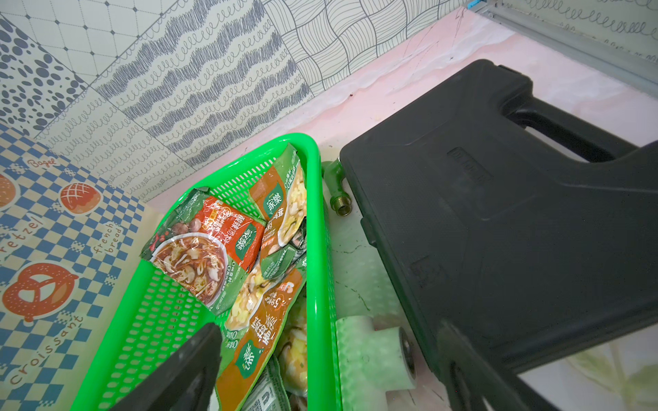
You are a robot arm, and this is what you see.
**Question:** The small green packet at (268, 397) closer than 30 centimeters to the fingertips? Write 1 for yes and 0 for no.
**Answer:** 1

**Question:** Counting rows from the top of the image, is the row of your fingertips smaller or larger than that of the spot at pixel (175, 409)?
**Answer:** The row number is smaller for the fingertips.

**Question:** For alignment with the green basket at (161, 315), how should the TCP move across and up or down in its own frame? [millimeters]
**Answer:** You'd move 203 millimeters to the left and 155 millimeters down.

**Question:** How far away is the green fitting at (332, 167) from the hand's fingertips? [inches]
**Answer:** Around 10.1 inches to the green fitting at (332, 167).

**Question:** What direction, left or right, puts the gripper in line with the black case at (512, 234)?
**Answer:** Right, judging by the image.

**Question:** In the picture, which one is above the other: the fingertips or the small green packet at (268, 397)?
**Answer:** The fingertips appear above the small green packet at (268, 397) in the picture.

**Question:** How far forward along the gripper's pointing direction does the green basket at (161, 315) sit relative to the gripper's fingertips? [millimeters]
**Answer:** About 129 millimeters, forward only.

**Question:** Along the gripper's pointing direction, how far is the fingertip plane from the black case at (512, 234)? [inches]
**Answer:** 2.4 inches more.

